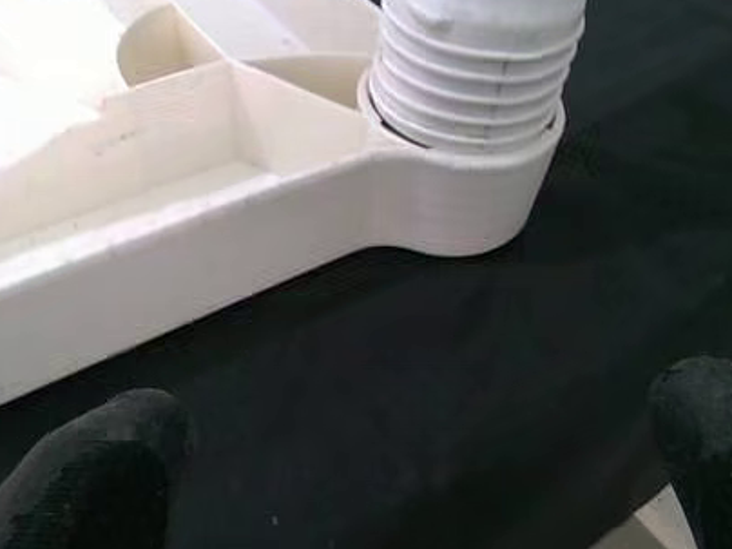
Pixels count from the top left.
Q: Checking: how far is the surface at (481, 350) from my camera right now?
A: 228 millimeters
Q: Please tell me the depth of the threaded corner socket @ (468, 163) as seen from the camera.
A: 226 millimeters
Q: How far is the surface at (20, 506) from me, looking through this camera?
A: 68 millimeters
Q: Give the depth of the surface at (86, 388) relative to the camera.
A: 209 millimeters
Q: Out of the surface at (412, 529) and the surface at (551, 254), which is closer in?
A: the surface at (412, 529)
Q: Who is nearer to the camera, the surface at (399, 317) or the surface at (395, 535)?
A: the surface at (395, 535)
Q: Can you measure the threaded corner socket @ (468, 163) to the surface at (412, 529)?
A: 109 millimeters
